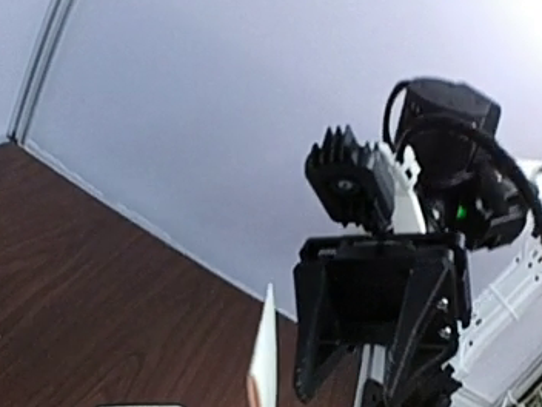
Q: How much distance separates the camera from the point at (x=233, y=84)? In centimetres, please.
A: About 77.6 centimetres.
Q: So how far away from us is the point at (x=59, y=387) in this picture? In centimetres, please.
A: About 47.8 centimetres.
Q: Pick the nearer of the point at (x=344, y=23) and the point at (x=347, y=349).
A: The point at (x=347, y=349).
Q: What's the spatial distance between the point at (x=233, y=84) and the point at (x=59, y=387)? In centimetres, please.
A: About 50.1 centimetres.
Q: Between the point at (x=507, y=17) and the point at (x=228, y=174), which is further from where the shot was taken?
A: The point at (x=228, y=174).
Q: Please tell me the depth of the point at (x=82, y=336) as seen from the camera. In centimetres, please.
A: About 55.5 centimetres.
